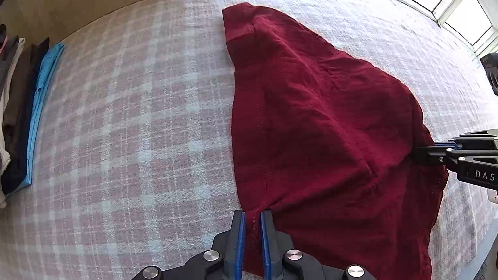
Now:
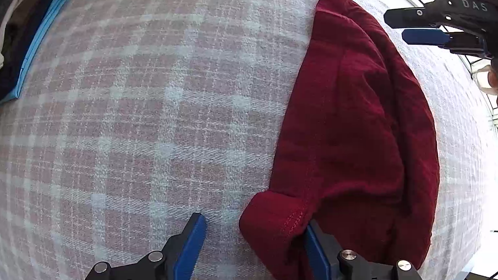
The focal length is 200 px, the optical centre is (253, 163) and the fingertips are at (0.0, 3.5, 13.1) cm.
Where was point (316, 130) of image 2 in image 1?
[260, 148]
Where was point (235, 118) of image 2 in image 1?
[194, 160]
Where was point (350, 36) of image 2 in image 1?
[262, 44]
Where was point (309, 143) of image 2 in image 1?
[257, 160]
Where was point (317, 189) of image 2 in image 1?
[274, 198]
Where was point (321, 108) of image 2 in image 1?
[257, 127]
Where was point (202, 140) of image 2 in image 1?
[173, 185]
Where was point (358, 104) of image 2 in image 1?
[287, 110]
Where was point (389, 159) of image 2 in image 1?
[330, 148]
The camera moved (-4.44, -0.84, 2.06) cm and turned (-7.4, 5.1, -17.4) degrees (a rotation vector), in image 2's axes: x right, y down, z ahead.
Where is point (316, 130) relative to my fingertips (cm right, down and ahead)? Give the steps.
In image 1: (260, 148)
Lens distortion: small
Corrected for the turn = (260, 148) rotated by (7.4, -5.1, 17.4) degrees = (251, 122)
Parallax in x = 251 - 316 = -65 px
Pixels from centre = 251 - 253 = -2 px
Depth = (focal length · move right - pixels from centre · move ahead) / parallax = (200 · (-4.44) - (-2) · 2.06) / (-65) = (-888 - (-4.12)) / (-65) = -883.88 / (-65) = 13.6 cm
Right of the camera = (x - centre x) · depth / focal length = (316 - 253) · 13.6 / 200 = 4.3 cm
Down from the camera = (y - centre y) · depth / focal length = (130 - 163) · 13.6 / 200 = -2.2 cm
Offset = (right, down, depth) - fingertips = (4.3, -2.2, 13.6) - (0.0, 3.5, 13.1) = (4.3, -5.7, 0.5) cm
Between the fingers? no
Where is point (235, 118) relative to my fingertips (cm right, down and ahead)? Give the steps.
In image 1: (194, 160)
Lens distortion: small
Corrected for the turn = (194, 160) rotated by (7.4, -5.1, 17.4) degrees = (181, 113)
Parallax in x = 181 - 235 = -54 px
Pixels from centre = 181 - 253 = -72 px
Depth = (focal length · move right - pixels from centre · move ahead) / parallax = (200 · (-4.44) - (-72) · 2.06) / (-54) = (-888 - (-148.32)) / (-54) = -739.68 / (-54) = 13.7 cm
Right of the camera = (x - centre x) · depth / focal length = (235 - 253) · 13.7 / 200 = -1.2 cm
Down from the camera = (y - centre y) · depth / focal length = (118 - 163) · 13.7 / 200 = -3.1 cm
Offset = (right, down, depth) - fingertips = (-1.2, -3.1, 13.7) - (0.0, 3.5, 13.1) = (-1.2, -6.6, 0.6) cm
Between the fingers? no
